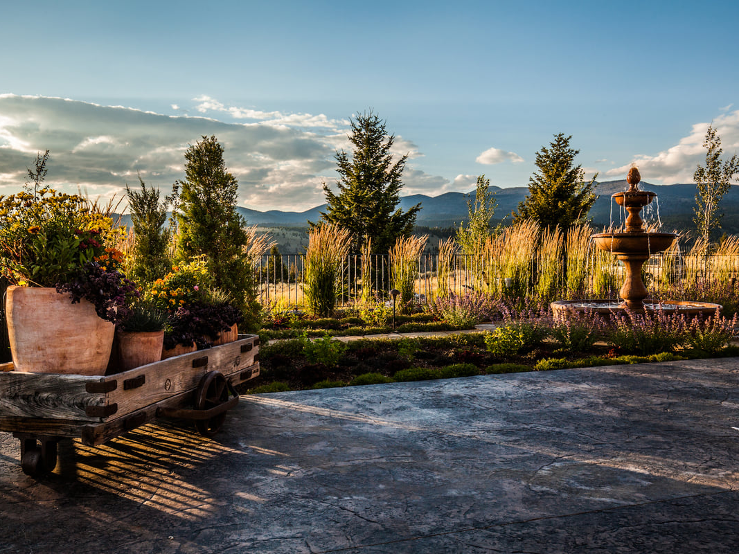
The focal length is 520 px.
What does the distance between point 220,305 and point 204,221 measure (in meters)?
3.77

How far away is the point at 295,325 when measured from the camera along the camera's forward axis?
8.47 meters

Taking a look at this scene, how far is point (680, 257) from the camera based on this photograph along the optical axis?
10928 millimetres

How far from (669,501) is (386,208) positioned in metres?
17.1

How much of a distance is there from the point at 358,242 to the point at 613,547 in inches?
680

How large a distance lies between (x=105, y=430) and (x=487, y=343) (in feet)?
14.5

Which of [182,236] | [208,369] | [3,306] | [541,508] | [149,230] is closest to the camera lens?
[541,508]

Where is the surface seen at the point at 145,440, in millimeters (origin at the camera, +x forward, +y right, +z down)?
(3162, -1354, 987)

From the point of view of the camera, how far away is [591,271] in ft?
33.5

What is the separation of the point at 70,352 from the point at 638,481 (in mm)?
2794

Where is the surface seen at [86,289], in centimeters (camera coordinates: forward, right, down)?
(251, -136, 6)

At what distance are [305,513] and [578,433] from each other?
6.12 feet

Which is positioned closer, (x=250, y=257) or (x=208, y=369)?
(x=208, y=369)

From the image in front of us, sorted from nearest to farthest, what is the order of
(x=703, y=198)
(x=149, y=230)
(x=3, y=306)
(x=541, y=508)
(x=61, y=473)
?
1. (x=541, y=508)
2. (x=61, y=473)
3. (x=3, y=306)
4. (x=149, y=230)
5. (x=703, y=198)

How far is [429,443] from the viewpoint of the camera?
301cm

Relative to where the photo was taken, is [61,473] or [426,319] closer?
[61,473]

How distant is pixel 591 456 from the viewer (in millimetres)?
2802

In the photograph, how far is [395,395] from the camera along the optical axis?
414 cm

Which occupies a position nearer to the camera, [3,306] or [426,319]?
[3,306]

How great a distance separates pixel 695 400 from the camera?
392cm

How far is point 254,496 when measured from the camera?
91.9 inches

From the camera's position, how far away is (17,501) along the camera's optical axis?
2314 millimetres

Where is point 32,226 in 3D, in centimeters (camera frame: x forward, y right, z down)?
(259, -166, -25)
